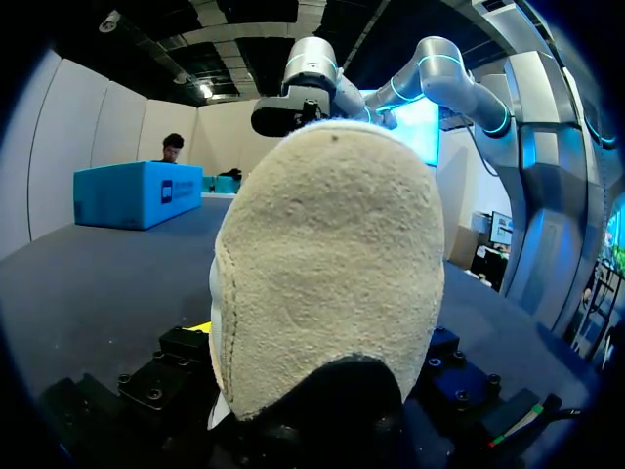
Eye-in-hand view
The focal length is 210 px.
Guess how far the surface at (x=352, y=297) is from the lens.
5 centimetres.

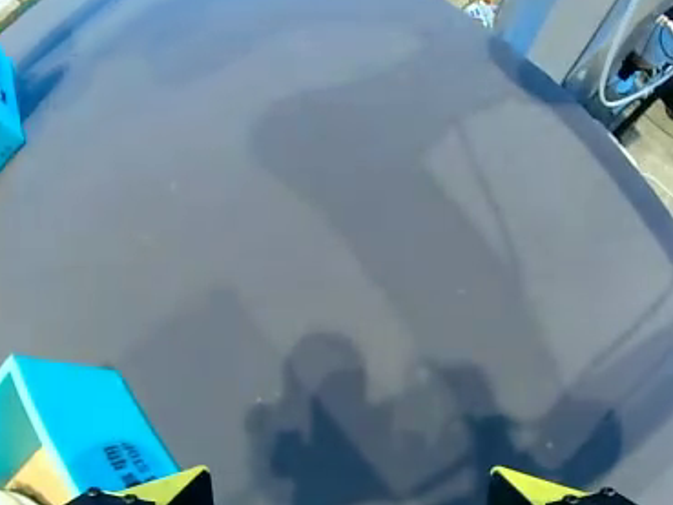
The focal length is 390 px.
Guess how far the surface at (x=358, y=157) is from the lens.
39 centimetres.

